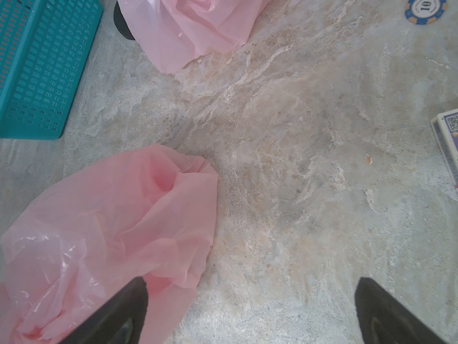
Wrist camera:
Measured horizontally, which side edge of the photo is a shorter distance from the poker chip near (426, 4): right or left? right
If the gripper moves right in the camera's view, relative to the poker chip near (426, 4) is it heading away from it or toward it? toward it
